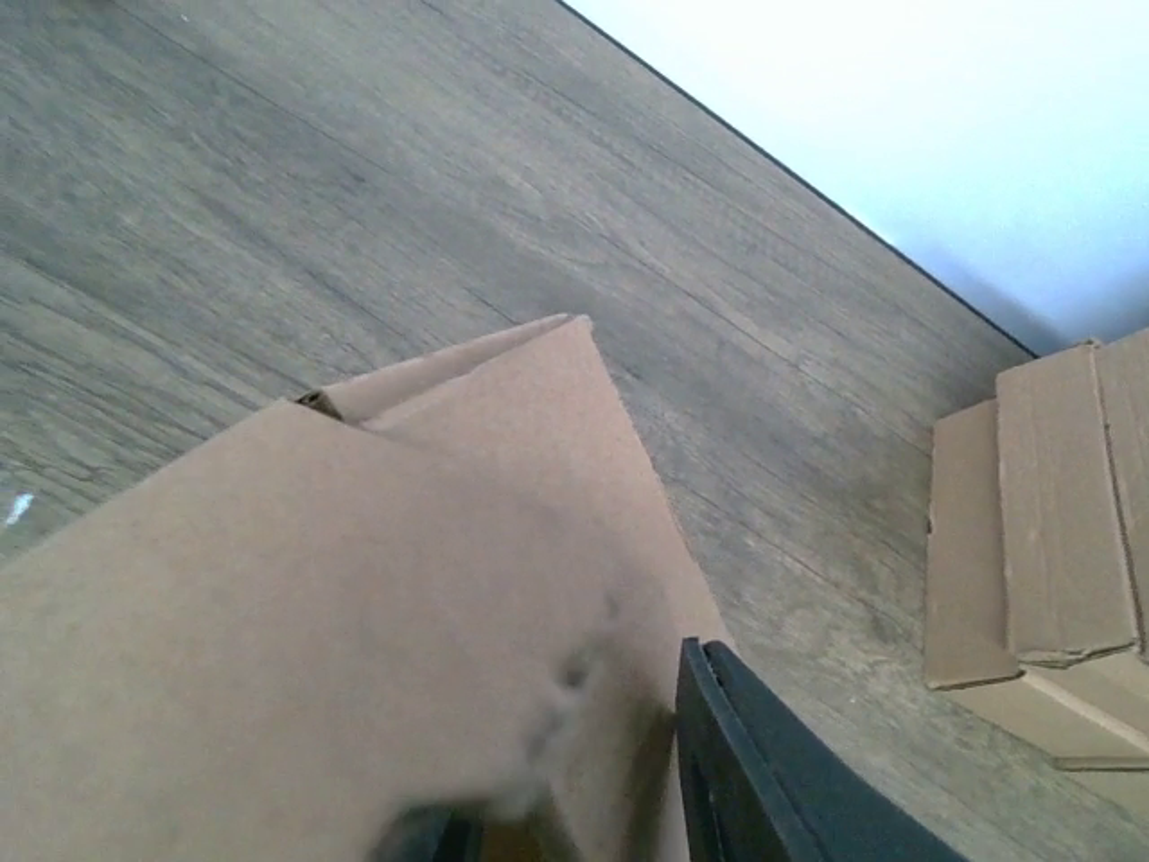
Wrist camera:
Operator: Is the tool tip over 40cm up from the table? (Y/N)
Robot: N
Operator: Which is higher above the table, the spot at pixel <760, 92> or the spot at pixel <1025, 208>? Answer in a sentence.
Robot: The spot at pixel <1025, 208> is higher.
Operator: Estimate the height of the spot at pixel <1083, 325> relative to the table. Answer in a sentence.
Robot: It's 3.0cm up.
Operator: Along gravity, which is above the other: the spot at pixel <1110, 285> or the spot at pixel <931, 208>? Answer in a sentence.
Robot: It's the spot at pixel <1110, 285>.
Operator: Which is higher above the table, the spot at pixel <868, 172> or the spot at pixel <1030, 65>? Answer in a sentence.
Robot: The spot at pixel <1030, 65> is higher.
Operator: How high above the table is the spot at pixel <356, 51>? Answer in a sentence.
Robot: Its height is 0.0cm.
